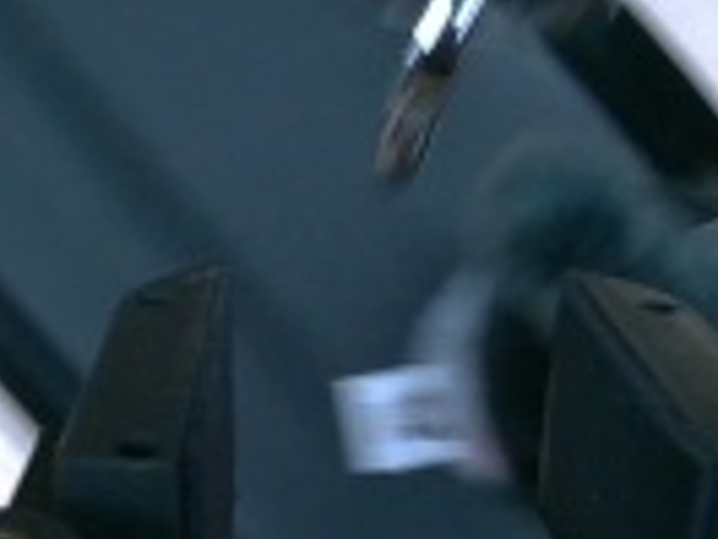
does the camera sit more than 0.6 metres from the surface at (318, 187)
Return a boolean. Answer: false
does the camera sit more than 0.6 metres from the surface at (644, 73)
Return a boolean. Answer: false
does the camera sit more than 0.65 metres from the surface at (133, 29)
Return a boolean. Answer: false
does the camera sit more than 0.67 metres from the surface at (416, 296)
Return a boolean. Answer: false
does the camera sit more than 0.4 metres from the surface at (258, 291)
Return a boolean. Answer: false
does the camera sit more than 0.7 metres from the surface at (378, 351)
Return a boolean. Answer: false
